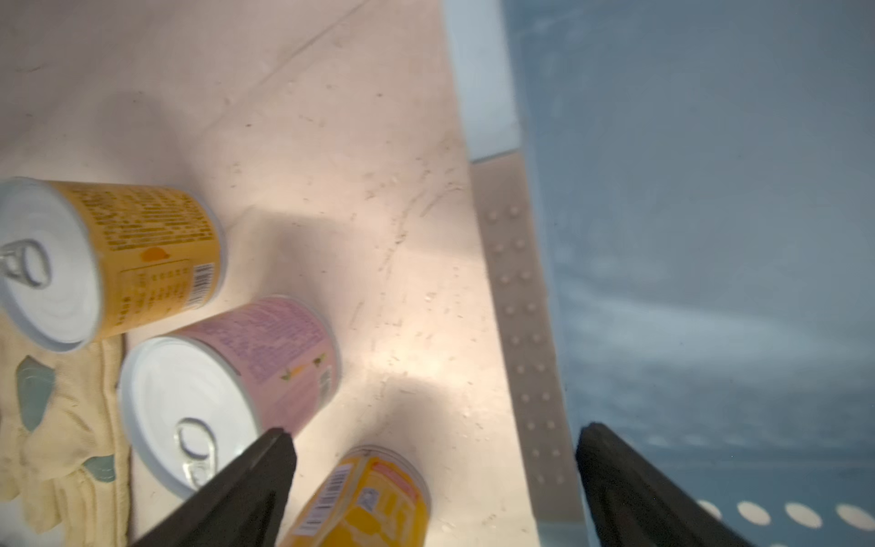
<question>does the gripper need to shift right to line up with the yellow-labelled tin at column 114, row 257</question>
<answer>No.</answer>
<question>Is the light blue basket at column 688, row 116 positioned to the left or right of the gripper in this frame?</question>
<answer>Right.</answer>
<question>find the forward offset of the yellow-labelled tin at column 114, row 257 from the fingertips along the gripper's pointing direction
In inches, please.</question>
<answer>Around 2.4 in.</answer>
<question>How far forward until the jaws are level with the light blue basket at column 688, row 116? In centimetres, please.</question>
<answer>Around 7.0 cm.</answer>
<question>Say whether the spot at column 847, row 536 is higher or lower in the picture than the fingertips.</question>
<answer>Lower.</answer>
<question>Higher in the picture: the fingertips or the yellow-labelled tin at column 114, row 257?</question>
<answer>The yellow-labelled tin at column 114, row 257.</answer>
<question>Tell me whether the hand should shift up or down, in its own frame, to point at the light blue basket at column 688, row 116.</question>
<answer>Up.</answer>
